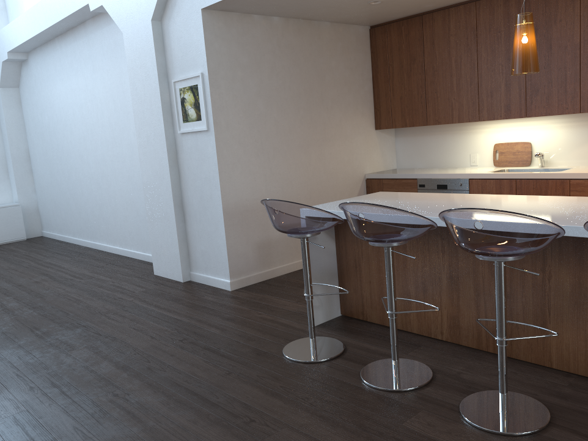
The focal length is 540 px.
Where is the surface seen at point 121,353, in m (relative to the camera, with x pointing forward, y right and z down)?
(3.72, -1.18, 0.91)

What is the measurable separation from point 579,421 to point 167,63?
442cm

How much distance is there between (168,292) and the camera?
5.14 metres

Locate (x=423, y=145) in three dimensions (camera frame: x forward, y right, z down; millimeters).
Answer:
(6281, 1502, -869)

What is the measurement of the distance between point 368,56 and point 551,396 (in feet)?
14.5

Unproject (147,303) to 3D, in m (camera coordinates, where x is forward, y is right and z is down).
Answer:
(4.84, -1.31, 0.74)

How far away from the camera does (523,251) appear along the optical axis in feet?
7.39

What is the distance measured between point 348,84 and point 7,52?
5.63 metres

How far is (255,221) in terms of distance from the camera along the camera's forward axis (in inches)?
204

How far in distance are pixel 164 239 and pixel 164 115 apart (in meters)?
1.28

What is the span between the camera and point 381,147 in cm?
639

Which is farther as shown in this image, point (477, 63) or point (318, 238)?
point (477, 63)

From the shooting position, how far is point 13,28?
7909 mm

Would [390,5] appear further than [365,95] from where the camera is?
No

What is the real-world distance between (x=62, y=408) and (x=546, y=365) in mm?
2672

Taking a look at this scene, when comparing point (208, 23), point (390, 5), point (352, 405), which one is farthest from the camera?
point (390, 5)

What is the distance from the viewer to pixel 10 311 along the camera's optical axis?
4.96 metres

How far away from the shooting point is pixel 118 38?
20.4ft

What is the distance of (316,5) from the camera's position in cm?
488

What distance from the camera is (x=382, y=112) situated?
6.18 m

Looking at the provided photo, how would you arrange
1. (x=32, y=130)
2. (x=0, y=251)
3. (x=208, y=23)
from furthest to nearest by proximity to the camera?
1. (x=32, y=130)
2. (x=0, y=251)
3. (x=208, y=23)

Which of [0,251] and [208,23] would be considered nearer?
[208,23]

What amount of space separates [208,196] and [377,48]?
2.64 meters
